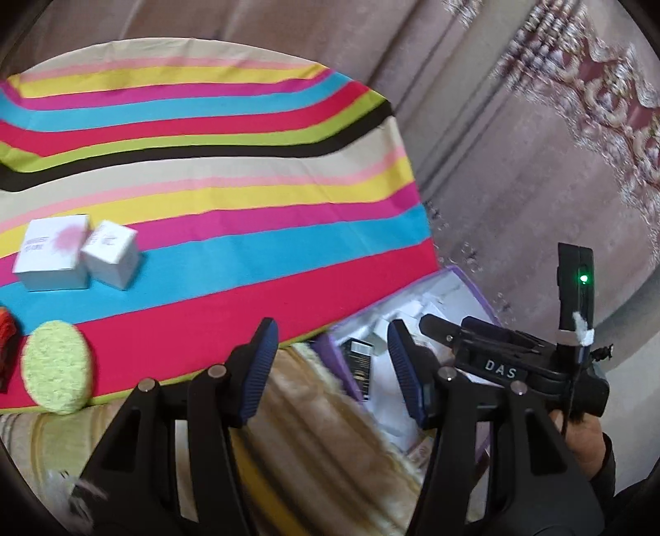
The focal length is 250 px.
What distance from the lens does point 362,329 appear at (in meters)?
0.366

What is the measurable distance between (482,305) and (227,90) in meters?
0.675

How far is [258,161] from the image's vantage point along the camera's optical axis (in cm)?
37.7

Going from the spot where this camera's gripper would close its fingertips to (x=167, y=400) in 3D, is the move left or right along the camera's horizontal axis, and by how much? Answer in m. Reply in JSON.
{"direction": "left", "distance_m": 0.056}

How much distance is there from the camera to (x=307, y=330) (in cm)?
23.4

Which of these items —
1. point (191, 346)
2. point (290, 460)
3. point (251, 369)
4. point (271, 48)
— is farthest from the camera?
point (271, 48)

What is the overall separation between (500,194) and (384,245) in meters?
0.763

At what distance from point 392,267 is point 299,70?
0.537 meters

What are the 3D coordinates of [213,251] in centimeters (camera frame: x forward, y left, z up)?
(24.0, 12.2, 1.0)

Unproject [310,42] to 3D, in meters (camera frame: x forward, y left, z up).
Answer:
(0.466, 0.056, 0.554)

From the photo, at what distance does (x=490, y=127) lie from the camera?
0.743 meters

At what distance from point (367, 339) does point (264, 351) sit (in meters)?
0.275

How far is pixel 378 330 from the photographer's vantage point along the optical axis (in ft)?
1.135

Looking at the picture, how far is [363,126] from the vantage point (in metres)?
0.451

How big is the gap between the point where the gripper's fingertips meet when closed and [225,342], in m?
0.113

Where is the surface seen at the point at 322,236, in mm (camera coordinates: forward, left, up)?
(326, 13, 31)

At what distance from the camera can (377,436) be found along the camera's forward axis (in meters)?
0.150

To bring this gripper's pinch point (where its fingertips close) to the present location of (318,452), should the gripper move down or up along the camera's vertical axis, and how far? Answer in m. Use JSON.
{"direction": "down", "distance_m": 0.078}

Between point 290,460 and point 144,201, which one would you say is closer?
point 290,460

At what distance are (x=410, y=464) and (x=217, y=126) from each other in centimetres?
55.4

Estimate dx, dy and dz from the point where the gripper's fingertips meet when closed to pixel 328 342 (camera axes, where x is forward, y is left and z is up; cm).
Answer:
(10.2, 0.4, -4.2)

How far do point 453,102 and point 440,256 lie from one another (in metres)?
0.669

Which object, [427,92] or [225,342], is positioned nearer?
[225,342]

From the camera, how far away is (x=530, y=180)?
2.328 feet

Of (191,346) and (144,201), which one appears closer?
(191,346)

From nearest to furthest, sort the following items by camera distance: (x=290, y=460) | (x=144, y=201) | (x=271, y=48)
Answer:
(x=290, y=460) → (x=144, y=201) → (x=271, y=48)

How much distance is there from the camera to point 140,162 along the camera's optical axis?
26.4 centimetres
